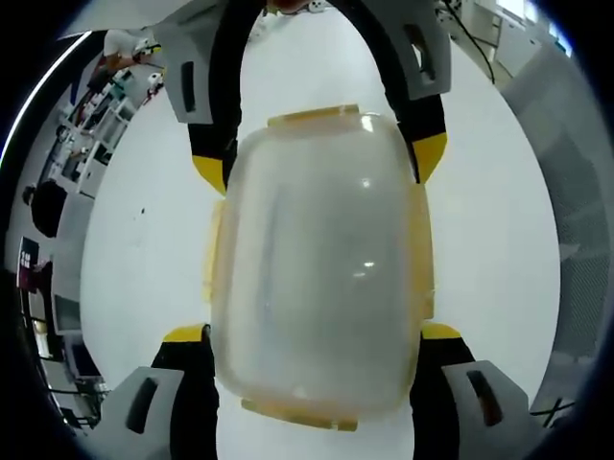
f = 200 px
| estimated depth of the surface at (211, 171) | 11 centimeters |
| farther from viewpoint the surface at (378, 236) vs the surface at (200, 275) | The surface at (200, 275) |
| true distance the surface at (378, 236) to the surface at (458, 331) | 11 centimeters |
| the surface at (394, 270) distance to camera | 12 centimeters |
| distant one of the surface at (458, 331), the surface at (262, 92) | The surface at (262, 92) |
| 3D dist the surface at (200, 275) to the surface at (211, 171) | 13 centimeters |
